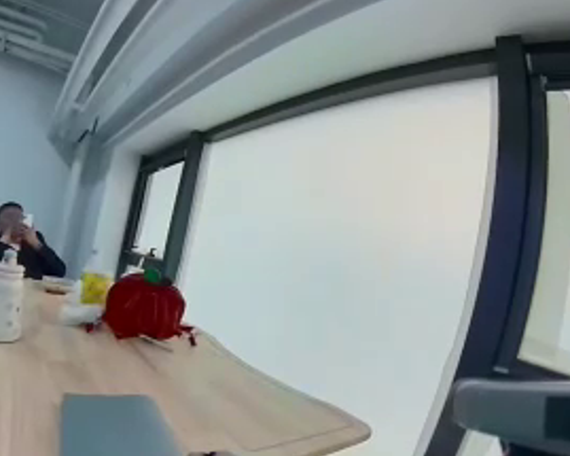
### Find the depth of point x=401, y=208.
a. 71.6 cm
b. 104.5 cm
b.

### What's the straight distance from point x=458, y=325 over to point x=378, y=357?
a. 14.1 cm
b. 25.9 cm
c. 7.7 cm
b.

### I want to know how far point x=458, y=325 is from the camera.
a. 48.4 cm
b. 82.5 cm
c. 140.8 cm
b.

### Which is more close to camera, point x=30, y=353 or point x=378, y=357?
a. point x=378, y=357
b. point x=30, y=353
b.

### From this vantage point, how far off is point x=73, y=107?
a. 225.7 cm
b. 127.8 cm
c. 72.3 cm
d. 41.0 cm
a.

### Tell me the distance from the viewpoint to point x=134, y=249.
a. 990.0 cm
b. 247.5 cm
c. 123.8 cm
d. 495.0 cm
b.

